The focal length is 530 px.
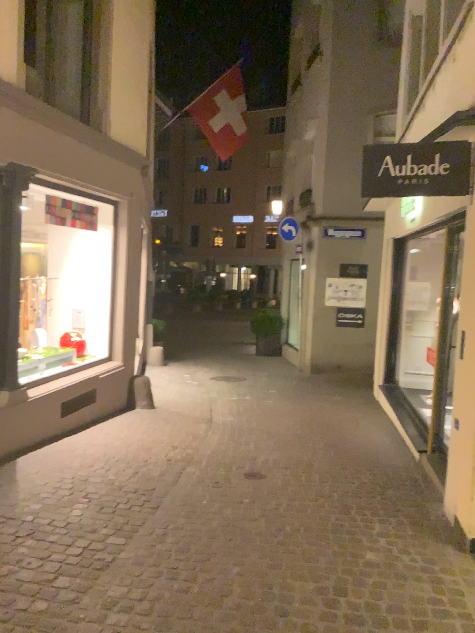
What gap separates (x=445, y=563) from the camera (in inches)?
123

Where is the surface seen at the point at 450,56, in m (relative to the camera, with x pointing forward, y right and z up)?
(4.38, 1.76, 2.09)

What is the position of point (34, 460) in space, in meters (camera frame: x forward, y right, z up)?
(4.67, -1.78, -1.33)

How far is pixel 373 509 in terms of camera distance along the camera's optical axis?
3900 mm

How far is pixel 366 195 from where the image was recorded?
12.4 feet

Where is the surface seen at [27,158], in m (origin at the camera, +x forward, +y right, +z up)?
(4.52, -1.79, 1.29)

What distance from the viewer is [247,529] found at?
3523mm

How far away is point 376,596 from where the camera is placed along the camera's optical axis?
2764 millimetres

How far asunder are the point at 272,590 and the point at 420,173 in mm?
2789

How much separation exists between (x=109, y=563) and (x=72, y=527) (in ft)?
1.78

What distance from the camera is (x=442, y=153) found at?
366 centimetres

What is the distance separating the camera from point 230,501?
3996 mm

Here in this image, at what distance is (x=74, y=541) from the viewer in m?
3.23

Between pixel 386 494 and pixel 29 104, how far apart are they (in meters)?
4.36

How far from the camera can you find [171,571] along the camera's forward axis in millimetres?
2947
